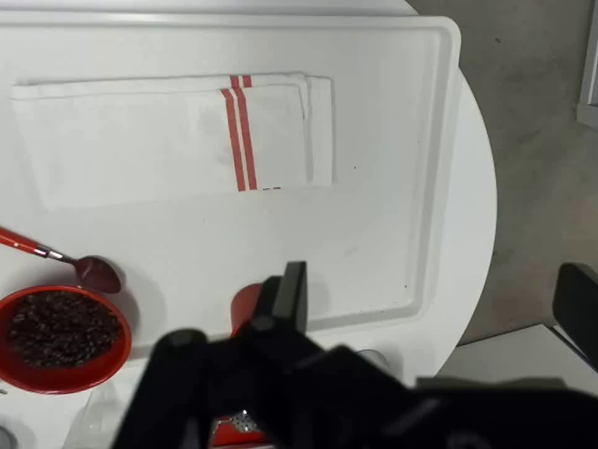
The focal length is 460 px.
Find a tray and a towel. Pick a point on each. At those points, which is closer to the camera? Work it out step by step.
Tray: at (194, 247), depth: about 59.3 cm
Towel: at (133, 141), depth: about 52.3 cm
Comparison: 52.3 < 59.3
Answer: towel
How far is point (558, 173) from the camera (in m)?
1.716
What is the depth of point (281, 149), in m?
0.572
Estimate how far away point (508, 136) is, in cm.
159.5
